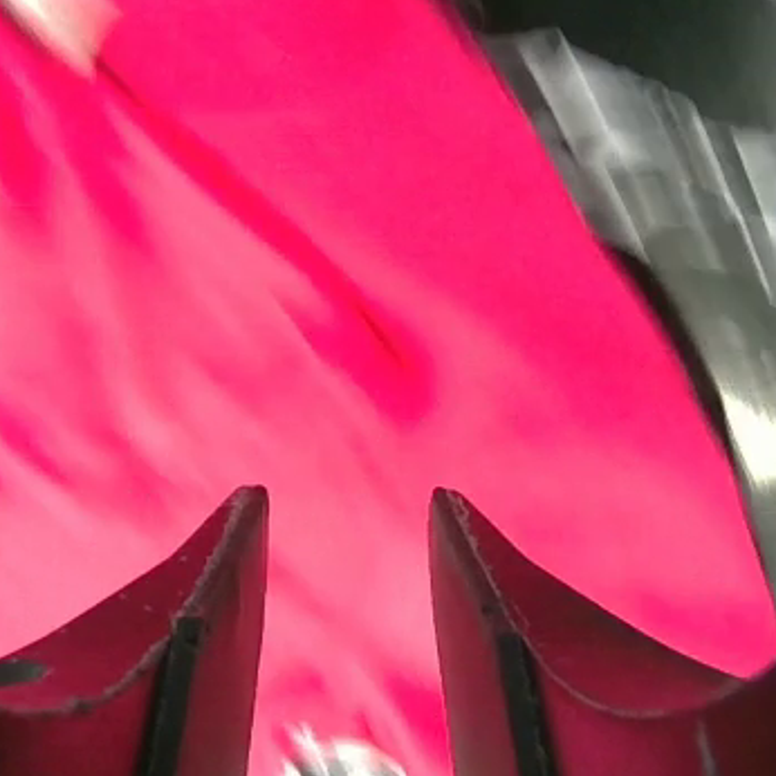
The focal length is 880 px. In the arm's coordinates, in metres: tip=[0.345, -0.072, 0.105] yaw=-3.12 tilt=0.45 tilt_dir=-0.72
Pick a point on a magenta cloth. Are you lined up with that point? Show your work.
Magenta cloth: at (37, 306)
Where the gripper would land: (474, 281)
Gap right in the picture ~ -0.136 m
Gap up in the picture ~ -0.027 m
Picture right, in the arm's axes = (cos(yaw), sin(yaw)) = (cos(-3.12), sin(-3.12)) = (-1.000, -0.022)
Picture up, in the arm's axes = (-sin(yaw), cos(yaw)) = (0.022, -1.000)
Move = gap right * picture right + gap up * picture up = -0.136 * (-1.000, -0.022) + (-0.027) * (0.022, -1.000) = (0.135, 0.030) m
Target = tip + move = (0.345, -0.072) + (0.135, 0.030) = (0.480, -0.042) m
Distance to move = sqrt(0.135**2 + 0.030**2) = 0.138 m
Lined up (within 0.02 m)? 0.138 >= 0.02, so no
